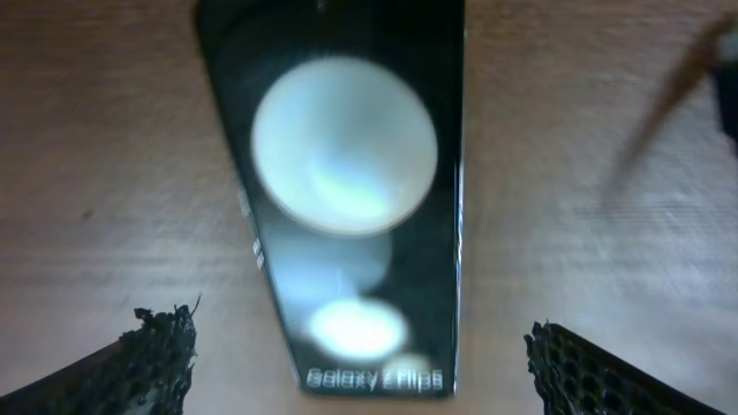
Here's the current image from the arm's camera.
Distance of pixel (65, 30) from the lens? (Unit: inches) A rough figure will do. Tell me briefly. Looks like 4 in.
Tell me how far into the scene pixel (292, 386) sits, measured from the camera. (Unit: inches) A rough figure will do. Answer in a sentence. The depth is 7 in.
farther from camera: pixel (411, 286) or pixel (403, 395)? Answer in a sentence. Pixel (403, 395) is the farther one.
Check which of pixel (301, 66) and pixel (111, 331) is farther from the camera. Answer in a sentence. It would be pixel (111, 331).
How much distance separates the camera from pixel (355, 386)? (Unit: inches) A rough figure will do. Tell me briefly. Roughly 7 in.
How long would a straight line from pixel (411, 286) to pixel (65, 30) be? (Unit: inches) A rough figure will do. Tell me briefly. Around 5 in.
